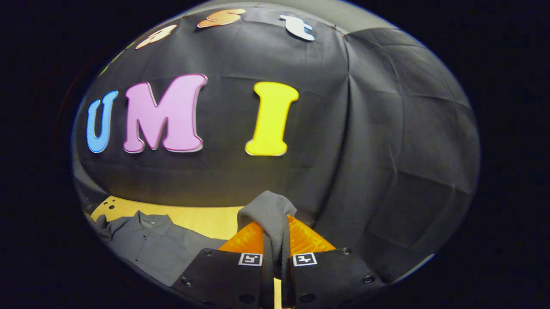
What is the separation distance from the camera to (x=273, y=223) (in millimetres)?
114

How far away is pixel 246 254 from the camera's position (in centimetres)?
6.3

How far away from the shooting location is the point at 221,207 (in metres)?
0.581

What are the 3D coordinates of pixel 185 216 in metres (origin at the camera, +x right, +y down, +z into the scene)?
(-0.390, 0.288, 0.450)

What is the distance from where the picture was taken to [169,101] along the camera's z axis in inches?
12.96

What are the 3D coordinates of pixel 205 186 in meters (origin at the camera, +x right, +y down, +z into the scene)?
(-0.293, 0.136, 0.512)

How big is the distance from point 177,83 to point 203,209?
608 mm

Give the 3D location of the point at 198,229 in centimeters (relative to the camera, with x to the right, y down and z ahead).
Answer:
(-29.1, 30.5, 39.5)

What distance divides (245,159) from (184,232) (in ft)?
1.319

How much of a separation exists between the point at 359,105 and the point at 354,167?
329 millimetres

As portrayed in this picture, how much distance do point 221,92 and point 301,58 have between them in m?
0.392

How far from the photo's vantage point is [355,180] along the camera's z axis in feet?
1.736

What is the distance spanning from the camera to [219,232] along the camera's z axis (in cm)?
40.1

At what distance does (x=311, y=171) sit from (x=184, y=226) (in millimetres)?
633

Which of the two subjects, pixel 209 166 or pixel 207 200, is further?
pixel 207 200

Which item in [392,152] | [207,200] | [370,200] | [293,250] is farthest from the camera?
[207,200]

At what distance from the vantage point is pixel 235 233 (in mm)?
410

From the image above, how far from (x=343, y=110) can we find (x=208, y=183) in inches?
28.45

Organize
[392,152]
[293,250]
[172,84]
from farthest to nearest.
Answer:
[392,152]
[172,84]
[293,250]

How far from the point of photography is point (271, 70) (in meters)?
0.428

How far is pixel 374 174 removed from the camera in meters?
0.470

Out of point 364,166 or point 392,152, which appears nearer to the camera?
point 392,152

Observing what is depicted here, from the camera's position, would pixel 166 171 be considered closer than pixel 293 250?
No
